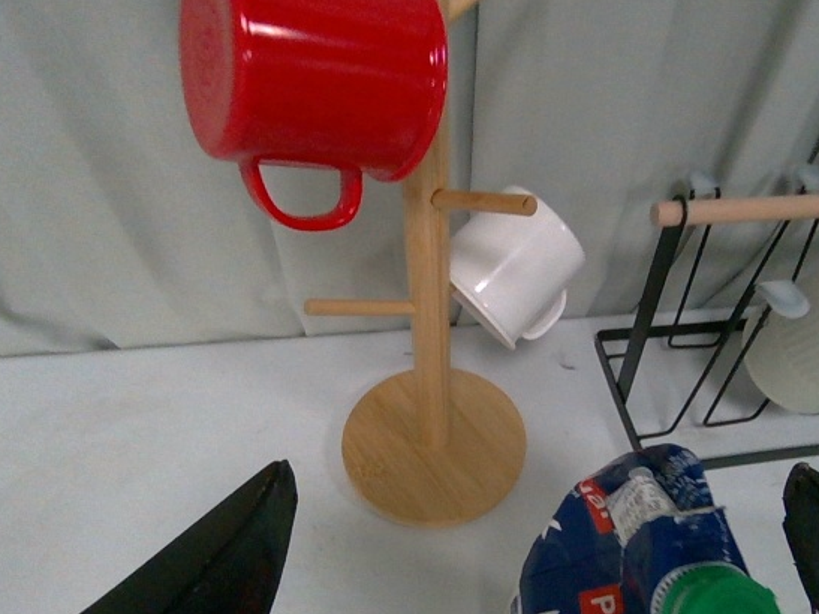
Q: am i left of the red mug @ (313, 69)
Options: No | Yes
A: No
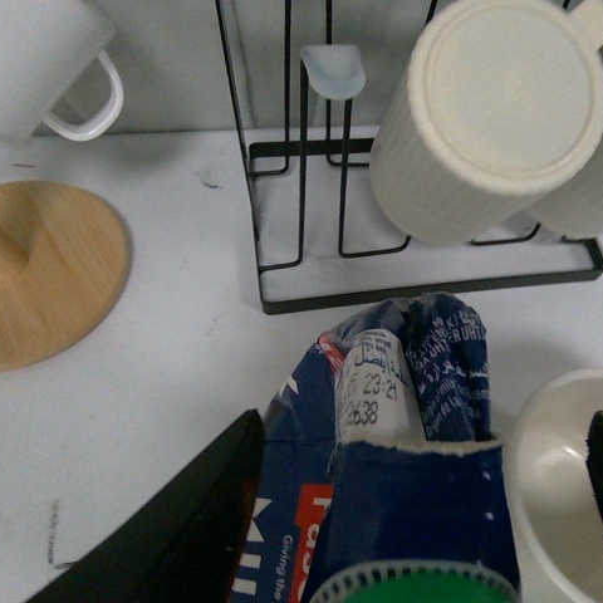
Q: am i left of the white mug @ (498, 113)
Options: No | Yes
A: Yes
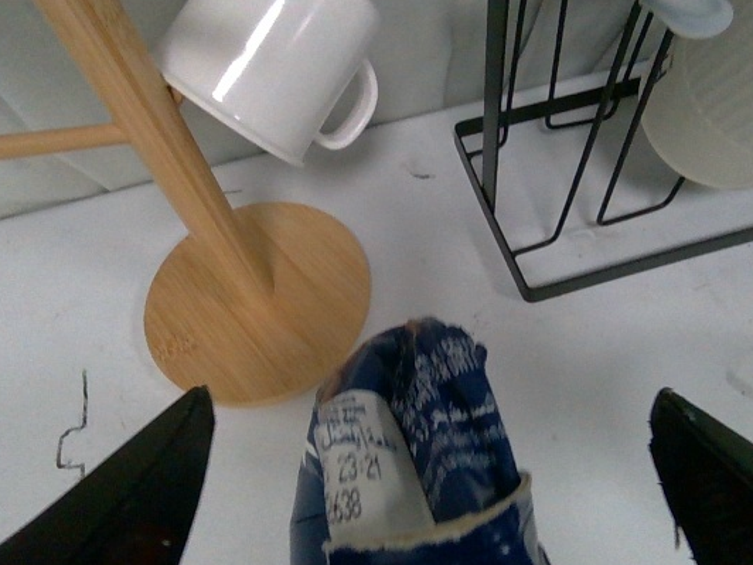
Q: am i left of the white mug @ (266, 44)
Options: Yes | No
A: No
